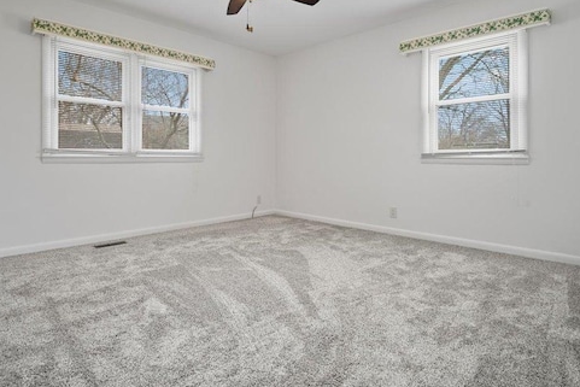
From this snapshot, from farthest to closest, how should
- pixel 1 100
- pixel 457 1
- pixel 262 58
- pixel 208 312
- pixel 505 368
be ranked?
pixel 262 58 → pixel 457 1 → pixel 1 100 → pixel 208 312 → pixel 505 368

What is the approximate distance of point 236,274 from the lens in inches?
106

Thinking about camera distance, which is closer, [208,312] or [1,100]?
[208,312]

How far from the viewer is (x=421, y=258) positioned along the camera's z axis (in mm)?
3191

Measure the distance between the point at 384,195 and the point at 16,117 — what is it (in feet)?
13.1

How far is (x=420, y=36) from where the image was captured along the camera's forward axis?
12.5 ft

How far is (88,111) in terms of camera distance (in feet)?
11.5

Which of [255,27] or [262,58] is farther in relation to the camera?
[262,58]

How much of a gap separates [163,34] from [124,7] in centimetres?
57

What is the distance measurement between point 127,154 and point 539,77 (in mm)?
4206

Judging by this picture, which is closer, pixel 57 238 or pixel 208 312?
pixel 208 312

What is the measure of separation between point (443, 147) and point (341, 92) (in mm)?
1504

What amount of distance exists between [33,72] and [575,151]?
16.2 feet

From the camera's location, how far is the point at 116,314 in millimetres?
1962

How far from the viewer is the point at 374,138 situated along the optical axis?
433 centimetres

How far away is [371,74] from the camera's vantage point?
4.29m

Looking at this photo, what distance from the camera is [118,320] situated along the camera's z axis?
189cm

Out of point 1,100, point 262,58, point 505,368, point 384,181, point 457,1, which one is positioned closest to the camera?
point 505,368

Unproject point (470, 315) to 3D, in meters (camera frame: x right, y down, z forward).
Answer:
(1.02, 0.68, 2.08)

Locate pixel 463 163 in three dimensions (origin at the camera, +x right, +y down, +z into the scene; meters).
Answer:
(1.77, -0.33, 3.65)

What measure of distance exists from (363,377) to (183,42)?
164 inches

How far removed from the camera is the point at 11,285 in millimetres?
2331

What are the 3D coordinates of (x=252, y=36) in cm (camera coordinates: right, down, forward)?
(-51, -213, 445)
